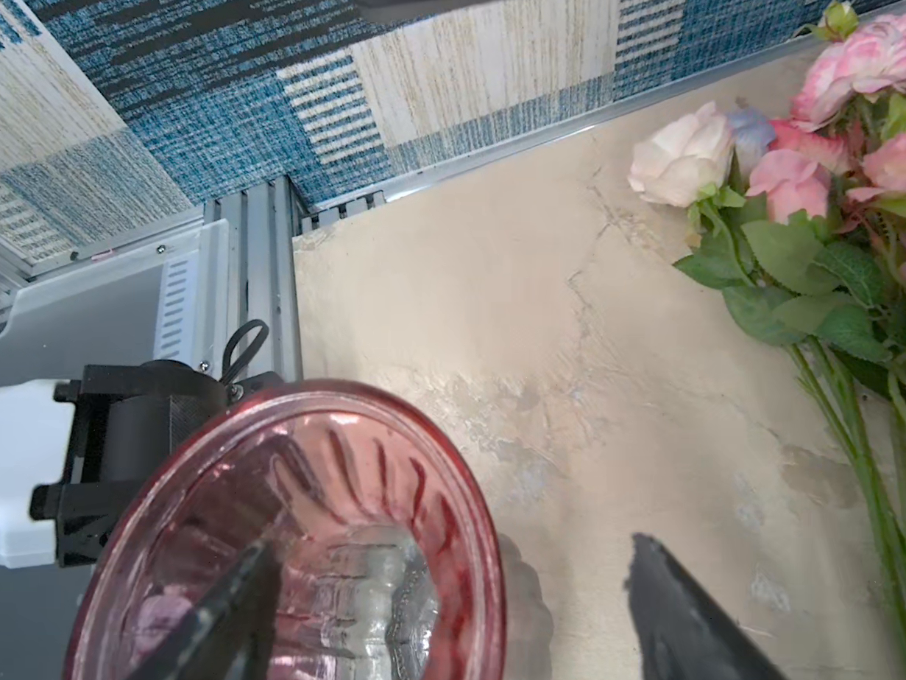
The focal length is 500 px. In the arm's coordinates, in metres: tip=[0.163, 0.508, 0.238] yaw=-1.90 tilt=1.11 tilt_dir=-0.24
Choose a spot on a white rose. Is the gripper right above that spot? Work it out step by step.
White rose: pixel (679, 169)
Going straight down, the gripper lands at: (523, 643)
Error right in the picture ≈ 0.130 m
Error up in the picture ≈ 0.240 m
Picture right, in the arm's axes = (cos(yaw), sin(yaw)) = (cos(-1.90), sin(-1.90)) = (-0.323, -0.946)
Picture up, in the arm's axes = (-sin(yaw), cos(yaw)) = (0.946, -0.323)
Move = error right × picture right + error up × picture up = 0.130 × (-0.323, -0.946) + 0.240 × (0.946, -0.323) = (0.185, -0.201) m
New position = tip + move = (0.163, 0.508) + (0.185, -0.201) = (0.348, 0.307) m
Length of the move = √(0.185² + (-0.201)²) = 0.273 m
Lined up (within 0.02 m)? 0.273 ≥ 0.02, so no
